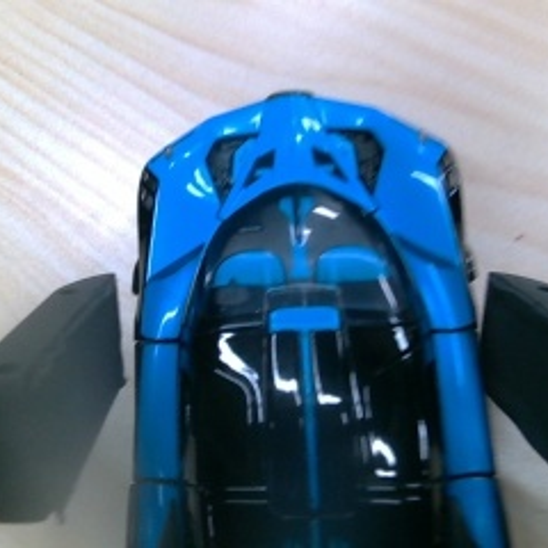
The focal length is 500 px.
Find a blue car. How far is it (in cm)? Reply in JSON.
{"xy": [313, 432], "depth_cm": 7.1}
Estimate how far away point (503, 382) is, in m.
0.082
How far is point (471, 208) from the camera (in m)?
0.123
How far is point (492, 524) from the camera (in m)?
0.070
